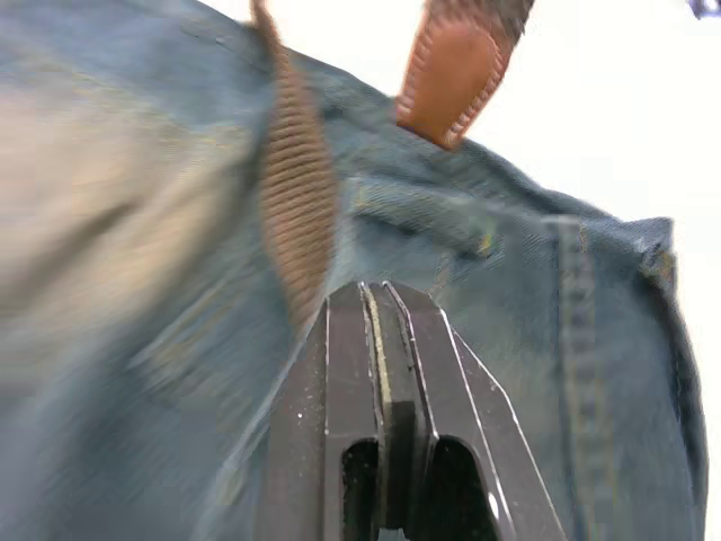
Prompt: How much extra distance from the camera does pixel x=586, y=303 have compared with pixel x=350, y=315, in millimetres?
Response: 83 mm

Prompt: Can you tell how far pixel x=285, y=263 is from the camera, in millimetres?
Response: 146 mm

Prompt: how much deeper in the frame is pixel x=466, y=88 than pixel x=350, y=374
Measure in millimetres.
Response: 81 mm

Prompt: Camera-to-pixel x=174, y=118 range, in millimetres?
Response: 182 mm

